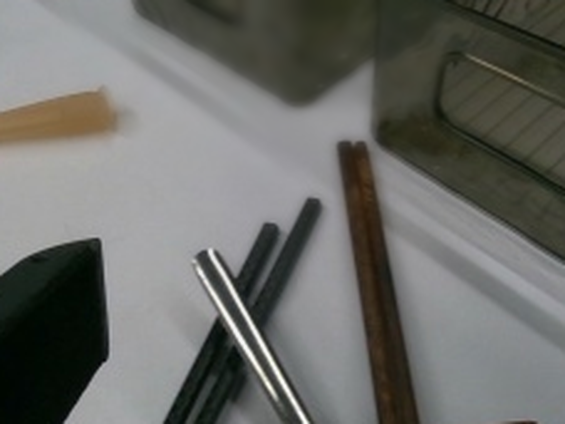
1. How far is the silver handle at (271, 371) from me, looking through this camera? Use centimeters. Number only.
17.0
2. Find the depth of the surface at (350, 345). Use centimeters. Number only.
18.1
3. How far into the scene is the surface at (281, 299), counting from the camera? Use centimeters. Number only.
19.6
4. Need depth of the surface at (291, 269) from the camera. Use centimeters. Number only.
20.3
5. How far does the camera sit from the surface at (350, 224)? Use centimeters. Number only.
20.5
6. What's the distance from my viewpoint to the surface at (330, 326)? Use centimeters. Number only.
18.6
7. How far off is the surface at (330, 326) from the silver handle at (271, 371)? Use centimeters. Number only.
2.8
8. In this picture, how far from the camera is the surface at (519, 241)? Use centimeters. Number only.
20.1
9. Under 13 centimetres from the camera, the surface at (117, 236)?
No
